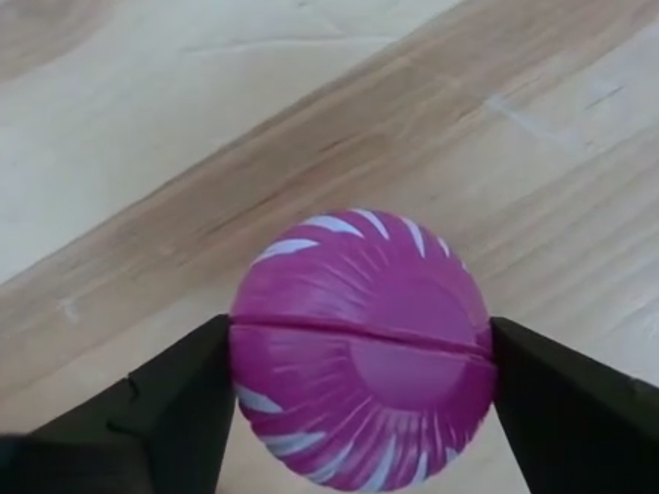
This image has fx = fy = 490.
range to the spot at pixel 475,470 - 14.2 cm
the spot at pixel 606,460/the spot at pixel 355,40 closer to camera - the spot at pixel 606,460
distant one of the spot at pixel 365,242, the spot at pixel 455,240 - the spot at pixel 455,240
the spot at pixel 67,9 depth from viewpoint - 10.2 cm
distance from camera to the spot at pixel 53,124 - 10.8 cm
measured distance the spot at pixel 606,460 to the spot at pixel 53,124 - 12.2 cm
